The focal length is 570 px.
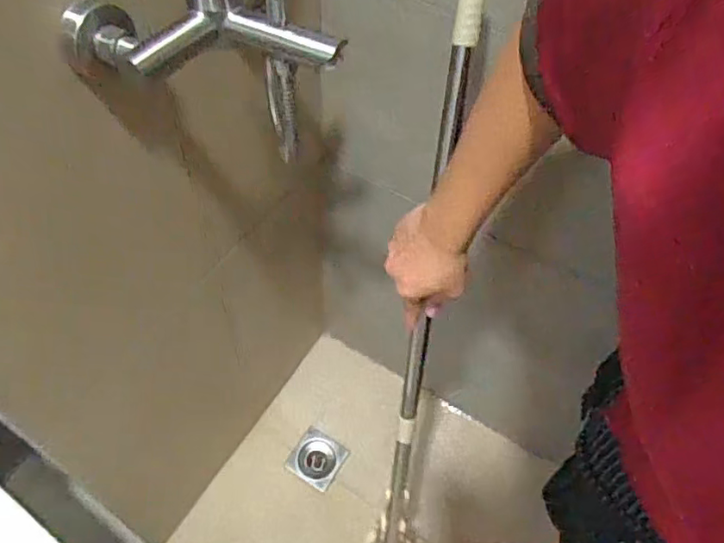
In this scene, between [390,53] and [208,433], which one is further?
[208,433]

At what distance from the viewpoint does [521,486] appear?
1.213m

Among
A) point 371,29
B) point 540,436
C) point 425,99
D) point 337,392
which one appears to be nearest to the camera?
point 371,29

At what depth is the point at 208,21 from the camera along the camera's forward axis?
438mm

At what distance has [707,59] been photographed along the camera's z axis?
7.57 inches

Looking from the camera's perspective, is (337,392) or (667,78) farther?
(337,392)

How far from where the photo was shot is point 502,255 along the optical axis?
2.844ft

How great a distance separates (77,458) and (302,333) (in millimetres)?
492

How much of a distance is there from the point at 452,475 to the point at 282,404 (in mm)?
401

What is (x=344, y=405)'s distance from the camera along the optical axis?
129.4 centimetres

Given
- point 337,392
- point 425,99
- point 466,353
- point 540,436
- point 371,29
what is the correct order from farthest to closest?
point 337,392 > point 540,436 > point 466,353 > point 425,99 > point 371,29

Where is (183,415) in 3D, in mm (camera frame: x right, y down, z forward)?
(-363, 291, 1131)

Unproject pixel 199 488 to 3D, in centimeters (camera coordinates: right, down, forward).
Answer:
(-33.7, 44.9, 116.0)

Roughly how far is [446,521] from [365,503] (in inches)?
6.70

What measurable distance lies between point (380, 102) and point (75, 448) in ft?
2.702

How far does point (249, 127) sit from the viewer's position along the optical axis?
82.4cm

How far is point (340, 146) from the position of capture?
2.858 feet

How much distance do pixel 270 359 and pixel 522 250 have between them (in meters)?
0.603

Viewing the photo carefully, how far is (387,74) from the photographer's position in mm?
753

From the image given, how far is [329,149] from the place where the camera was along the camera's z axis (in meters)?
0.872

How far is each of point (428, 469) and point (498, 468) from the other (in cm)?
14.8

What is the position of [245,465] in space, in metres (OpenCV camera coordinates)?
(-0.250, 0.415, 1.200)

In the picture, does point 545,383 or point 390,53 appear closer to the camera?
point 390,53
